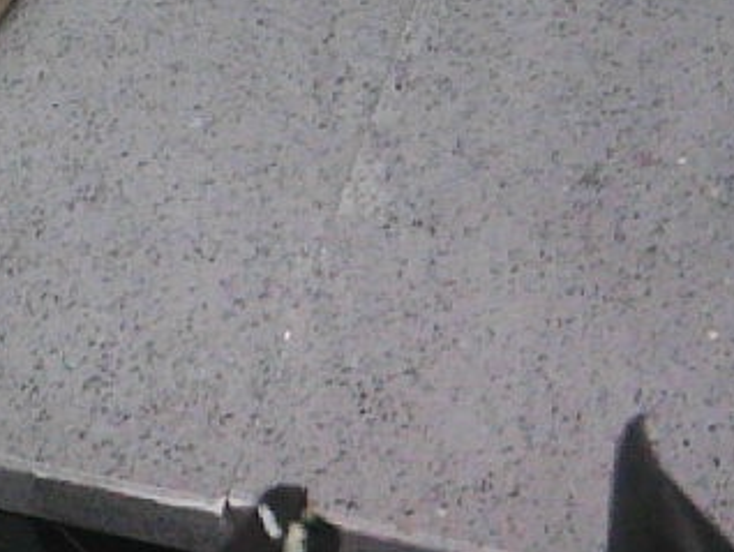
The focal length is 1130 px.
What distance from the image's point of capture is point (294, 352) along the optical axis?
35.9 cm

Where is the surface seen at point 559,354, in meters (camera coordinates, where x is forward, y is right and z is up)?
(0.353, 0.060, -0.025)

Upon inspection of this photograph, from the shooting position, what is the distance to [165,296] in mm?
375

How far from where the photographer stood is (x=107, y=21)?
45.3cm

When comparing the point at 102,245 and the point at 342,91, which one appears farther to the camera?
the point at 342,91

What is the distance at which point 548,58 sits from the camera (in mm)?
428

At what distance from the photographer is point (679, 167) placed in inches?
15.52

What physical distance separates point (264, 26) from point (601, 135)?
13.9 centimetres

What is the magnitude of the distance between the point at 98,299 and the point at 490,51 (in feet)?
0.57

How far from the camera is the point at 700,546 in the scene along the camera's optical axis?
0.09 metres

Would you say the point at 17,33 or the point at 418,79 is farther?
the point at 17,33

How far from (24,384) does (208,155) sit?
10.3 cm

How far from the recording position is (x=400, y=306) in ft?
1.20

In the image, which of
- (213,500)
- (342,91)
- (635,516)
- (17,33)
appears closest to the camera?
(635,516)

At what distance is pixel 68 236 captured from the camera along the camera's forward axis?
1.286ft

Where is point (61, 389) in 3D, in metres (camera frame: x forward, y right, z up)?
(0.357, -0.093, -0.034)

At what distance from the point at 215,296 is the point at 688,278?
15.5 centimetres

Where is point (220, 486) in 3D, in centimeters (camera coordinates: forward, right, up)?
(33.5, -4.2, -6.1)

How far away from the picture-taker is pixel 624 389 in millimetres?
345

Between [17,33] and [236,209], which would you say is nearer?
[236,209]

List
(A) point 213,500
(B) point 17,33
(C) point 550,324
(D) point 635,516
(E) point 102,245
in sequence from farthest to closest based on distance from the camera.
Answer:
1. (B) point 17,33
2. (E) point 102,245
3. (C) point 550,324
4. (A) point 213,500
5. (D) point 635,516

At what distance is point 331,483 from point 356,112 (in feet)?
0.48

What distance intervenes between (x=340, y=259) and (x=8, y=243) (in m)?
0.11
